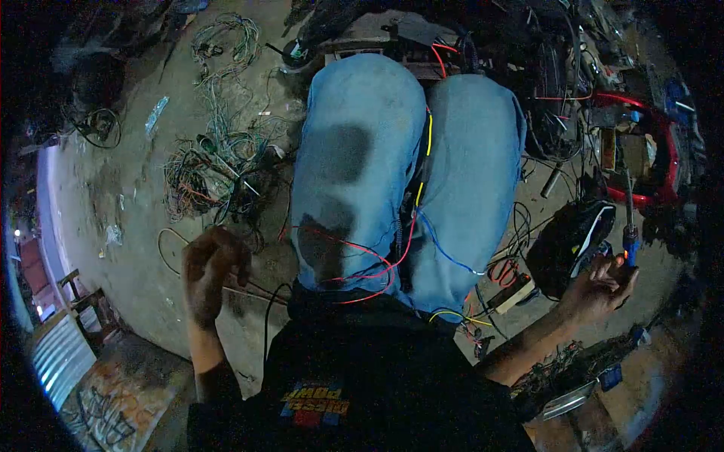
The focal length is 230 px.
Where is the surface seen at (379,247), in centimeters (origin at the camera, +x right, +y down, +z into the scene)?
(2.4, 2.7, 31.4)

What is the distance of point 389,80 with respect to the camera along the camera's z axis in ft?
0.52

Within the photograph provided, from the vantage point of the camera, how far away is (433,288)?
12.03 inches

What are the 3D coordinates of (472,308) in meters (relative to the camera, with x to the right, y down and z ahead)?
(0.358, 0.264, 0.657)

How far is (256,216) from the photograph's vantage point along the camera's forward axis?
0.64 meters

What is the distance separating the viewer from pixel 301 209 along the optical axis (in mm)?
268

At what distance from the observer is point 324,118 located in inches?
7.17

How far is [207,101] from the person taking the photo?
53.6cm

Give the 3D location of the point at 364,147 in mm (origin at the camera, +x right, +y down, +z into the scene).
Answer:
(2, -66, 183)

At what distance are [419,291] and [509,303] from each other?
0.47m

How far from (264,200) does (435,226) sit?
1.692 feet

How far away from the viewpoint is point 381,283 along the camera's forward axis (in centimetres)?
34.6

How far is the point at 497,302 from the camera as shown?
63.8cm

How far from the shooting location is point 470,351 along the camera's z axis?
69.3 cm
